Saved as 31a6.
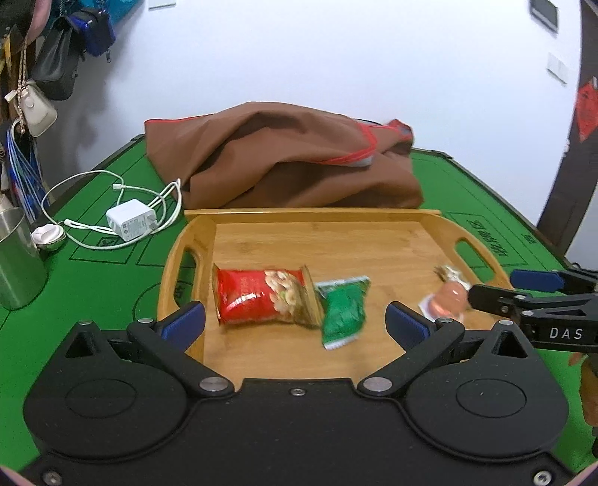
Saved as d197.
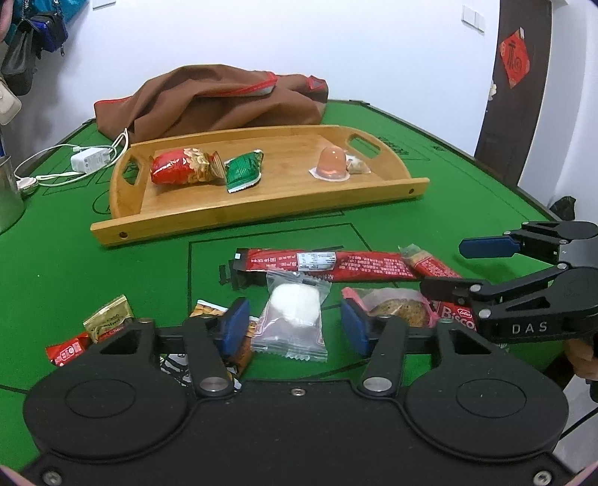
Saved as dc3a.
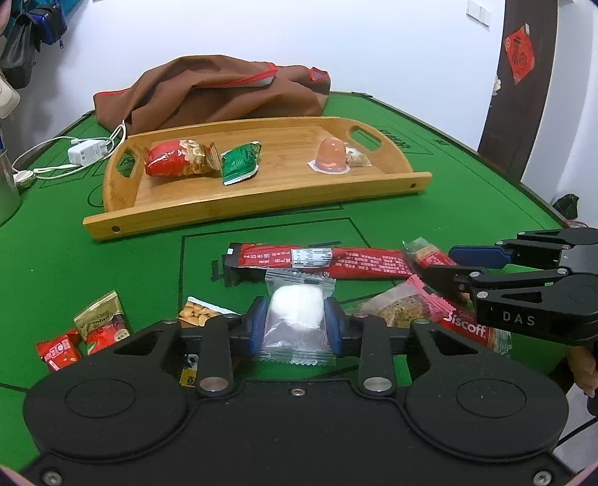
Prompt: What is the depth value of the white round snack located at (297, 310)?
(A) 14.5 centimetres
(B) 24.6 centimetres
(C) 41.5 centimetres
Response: (A) 14.5 centimetres

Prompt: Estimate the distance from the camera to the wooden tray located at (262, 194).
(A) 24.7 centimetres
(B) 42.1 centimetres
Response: (A) 24.7 centimetres

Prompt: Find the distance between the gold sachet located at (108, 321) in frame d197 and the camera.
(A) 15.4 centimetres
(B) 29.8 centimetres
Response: (A) 15.4 centimetres

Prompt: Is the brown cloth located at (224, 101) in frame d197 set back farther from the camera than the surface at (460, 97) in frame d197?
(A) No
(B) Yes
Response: (A) No

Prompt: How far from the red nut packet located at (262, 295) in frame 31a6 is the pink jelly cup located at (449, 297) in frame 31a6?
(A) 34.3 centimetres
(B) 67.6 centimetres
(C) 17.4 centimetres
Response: (C) 17.4 centimetres

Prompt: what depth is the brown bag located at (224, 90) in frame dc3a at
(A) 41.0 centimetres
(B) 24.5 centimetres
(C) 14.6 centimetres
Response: (A) 41.0 centimetres

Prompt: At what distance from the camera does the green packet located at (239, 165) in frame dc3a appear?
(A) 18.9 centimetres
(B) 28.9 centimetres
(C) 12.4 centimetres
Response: (B) 28.9 centimetres

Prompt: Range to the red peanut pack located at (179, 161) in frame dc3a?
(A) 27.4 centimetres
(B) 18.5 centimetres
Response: (A) 27.4 centimetres

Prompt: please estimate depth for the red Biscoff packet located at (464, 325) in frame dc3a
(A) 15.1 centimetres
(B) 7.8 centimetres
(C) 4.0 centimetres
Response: (A) 15.1 centimetres

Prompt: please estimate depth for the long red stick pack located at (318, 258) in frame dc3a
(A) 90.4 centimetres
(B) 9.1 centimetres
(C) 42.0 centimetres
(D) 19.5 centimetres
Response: (D) 19.5 centimetres

